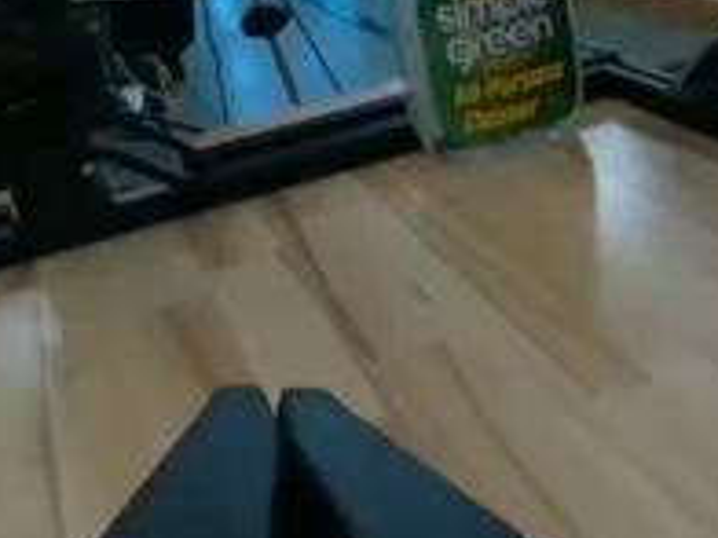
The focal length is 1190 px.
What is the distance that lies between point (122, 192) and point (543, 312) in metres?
0.317

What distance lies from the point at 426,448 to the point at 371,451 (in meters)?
0.363

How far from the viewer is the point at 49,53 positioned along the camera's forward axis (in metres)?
0.540

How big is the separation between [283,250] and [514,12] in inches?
7.65

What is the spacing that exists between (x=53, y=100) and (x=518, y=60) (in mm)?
275

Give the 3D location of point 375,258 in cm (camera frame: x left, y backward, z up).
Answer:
(-0.5, -63.2, 0.6)

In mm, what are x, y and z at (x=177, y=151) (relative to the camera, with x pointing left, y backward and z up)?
(123, -782, 78)

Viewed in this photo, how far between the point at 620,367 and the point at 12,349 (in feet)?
1.000

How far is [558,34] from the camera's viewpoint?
72.2 cm

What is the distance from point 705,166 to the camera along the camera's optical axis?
2.186 ft

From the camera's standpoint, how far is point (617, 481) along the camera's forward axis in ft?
1.360

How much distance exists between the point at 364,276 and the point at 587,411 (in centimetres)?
18.4

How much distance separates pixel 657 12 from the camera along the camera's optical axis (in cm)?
90.9

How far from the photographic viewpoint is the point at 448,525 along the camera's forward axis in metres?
0.081

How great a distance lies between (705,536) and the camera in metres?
0.382

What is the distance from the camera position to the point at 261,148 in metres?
0.800

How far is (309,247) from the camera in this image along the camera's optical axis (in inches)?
26.03

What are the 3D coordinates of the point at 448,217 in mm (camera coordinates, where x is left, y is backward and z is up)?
(-45, -663, 28)
